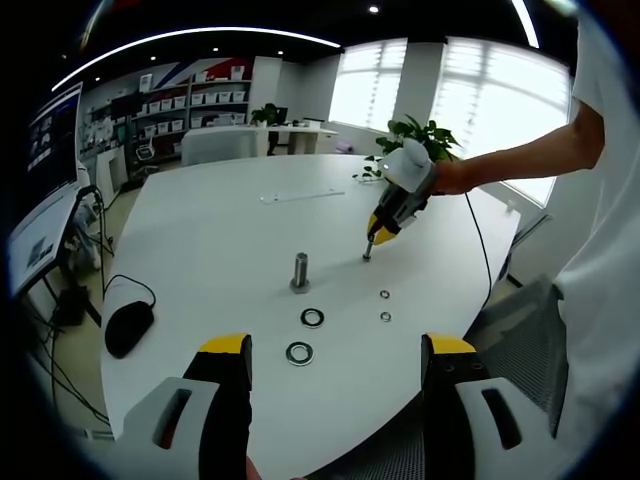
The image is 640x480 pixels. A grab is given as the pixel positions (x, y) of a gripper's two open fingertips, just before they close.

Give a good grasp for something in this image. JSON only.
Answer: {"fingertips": [[283, 273], [316, 268]]}

